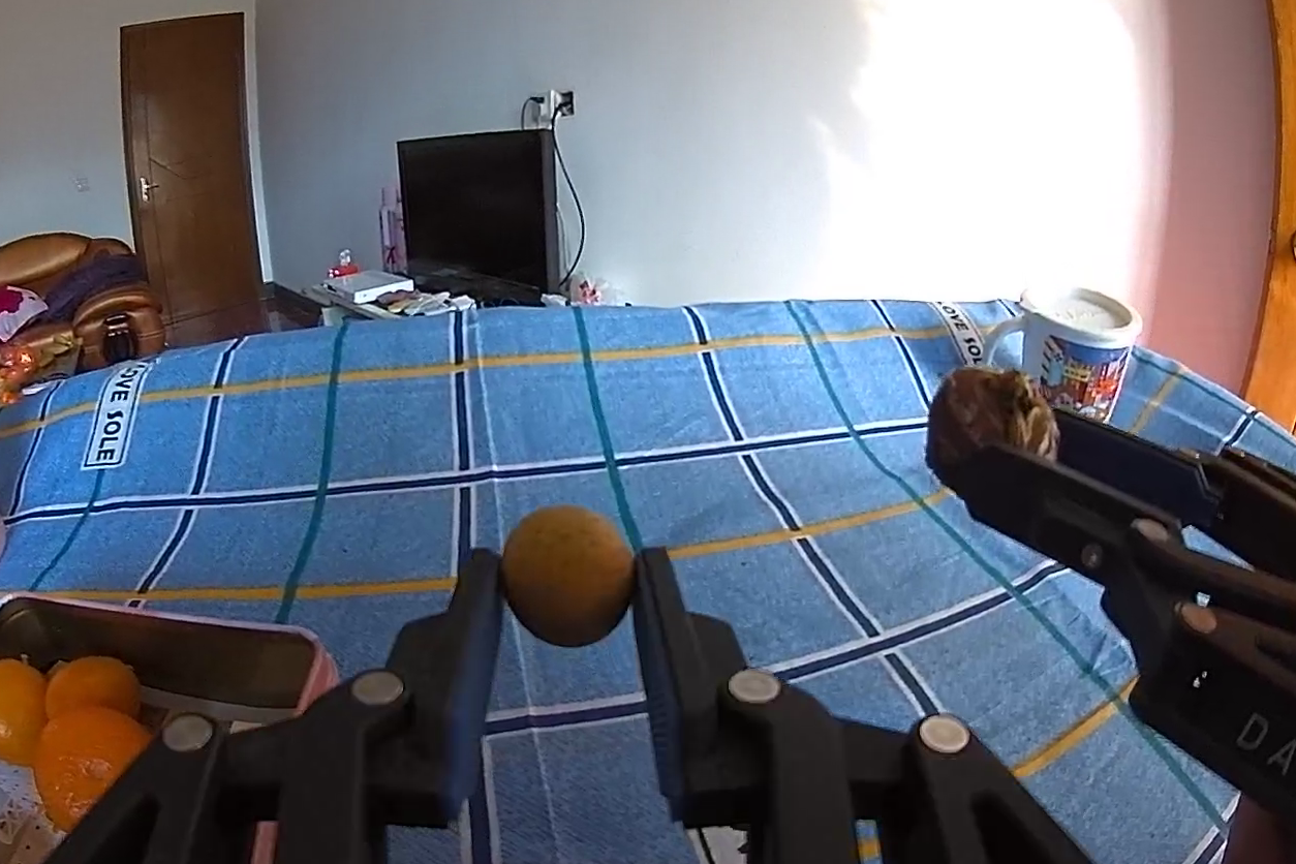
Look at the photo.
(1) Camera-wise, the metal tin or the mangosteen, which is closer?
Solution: The mangosteen.
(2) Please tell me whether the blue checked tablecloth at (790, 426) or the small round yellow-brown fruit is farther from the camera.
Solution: The blue checked tablecloth.
